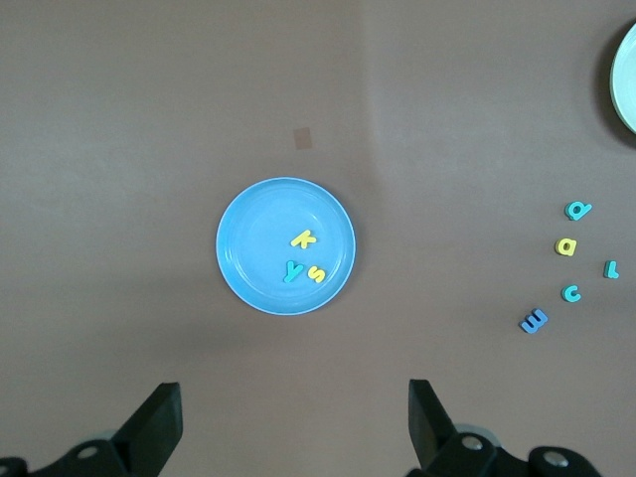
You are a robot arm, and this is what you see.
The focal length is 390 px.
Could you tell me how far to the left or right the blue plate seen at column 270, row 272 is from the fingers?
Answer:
For the blue plate seen at column 270, row 272: 65 millimetres to the left.
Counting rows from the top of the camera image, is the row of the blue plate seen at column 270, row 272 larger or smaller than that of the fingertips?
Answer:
The row number is smaller for the blue plate seen at column 270, row 272.
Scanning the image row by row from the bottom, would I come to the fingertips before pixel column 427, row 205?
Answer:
Yes.
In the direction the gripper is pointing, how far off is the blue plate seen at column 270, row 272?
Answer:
Approximately 405 millimetres.
